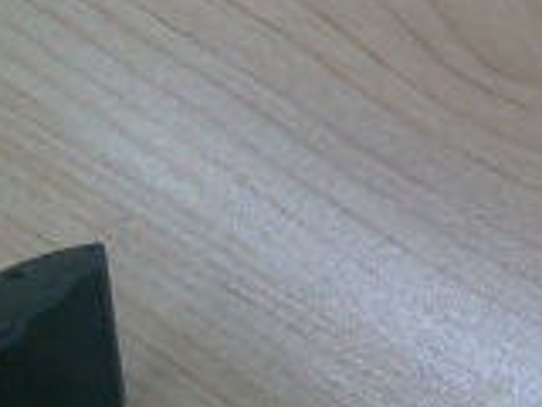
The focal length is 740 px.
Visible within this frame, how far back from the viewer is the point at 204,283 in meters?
0.109

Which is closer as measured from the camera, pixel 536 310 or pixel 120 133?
pixel 536 310

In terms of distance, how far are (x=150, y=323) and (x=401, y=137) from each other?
47 millimetres

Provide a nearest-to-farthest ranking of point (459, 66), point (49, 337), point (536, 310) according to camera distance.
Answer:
point (49, 337) < point (536, 310) < point (459, 66)

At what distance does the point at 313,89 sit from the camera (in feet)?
0.402

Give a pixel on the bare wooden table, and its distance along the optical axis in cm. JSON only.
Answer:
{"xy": [448, 79], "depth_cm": 11.9}

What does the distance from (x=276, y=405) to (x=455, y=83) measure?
0.193ft

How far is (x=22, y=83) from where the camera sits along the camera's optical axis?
0.132 m

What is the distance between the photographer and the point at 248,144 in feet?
0.392

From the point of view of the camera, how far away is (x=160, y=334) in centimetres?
10.6

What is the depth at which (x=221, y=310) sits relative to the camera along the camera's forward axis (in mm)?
106

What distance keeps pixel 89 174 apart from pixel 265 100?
0.030 meters

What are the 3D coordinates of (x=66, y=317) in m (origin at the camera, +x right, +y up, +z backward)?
(-0.020, -0.011, -0.078)

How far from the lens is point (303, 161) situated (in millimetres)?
116

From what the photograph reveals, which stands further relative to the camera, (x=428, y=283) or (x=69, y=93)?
(x=69, y=93)

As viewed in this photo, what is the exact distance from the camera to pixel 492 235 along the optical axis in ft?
0.344

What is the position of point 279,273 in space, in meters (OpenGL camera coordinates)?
(0.002, -0.010, -0.108)
